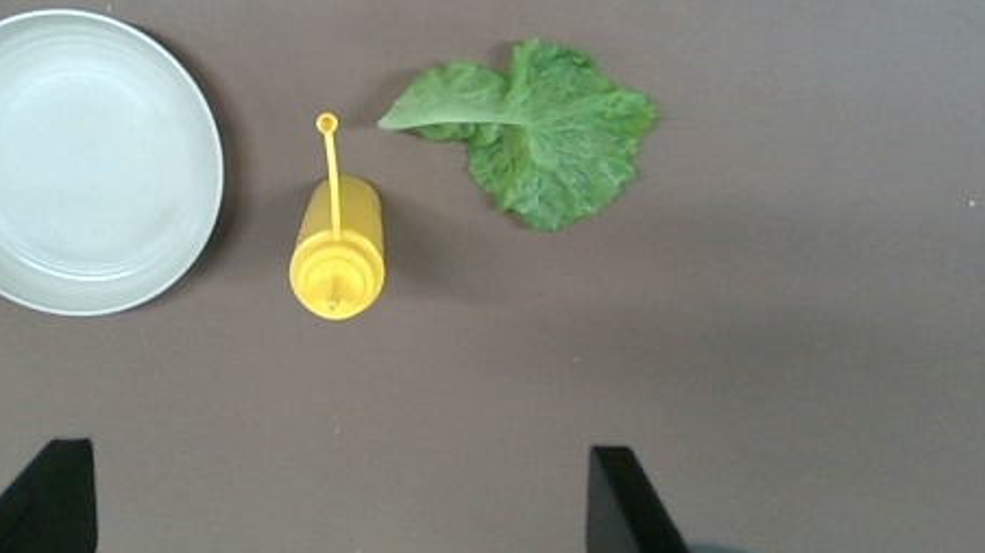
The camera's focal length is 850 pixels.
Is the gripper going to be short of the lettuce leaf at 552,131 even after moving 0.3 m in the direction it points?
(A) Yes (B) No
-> A
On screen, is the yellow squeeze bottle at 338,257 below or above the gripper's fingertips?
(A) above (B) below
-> A
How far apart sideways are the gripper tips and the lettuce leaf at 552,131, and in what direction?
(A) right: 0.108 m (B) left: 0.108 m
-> A
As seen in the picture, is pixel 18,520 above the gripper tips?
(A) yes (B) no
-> B
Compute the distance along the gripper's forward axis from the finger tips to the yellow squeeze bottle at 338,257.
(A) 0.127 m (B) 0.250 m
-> B
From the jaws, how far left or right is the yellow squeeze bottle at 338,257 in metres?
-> left: 0.019 m
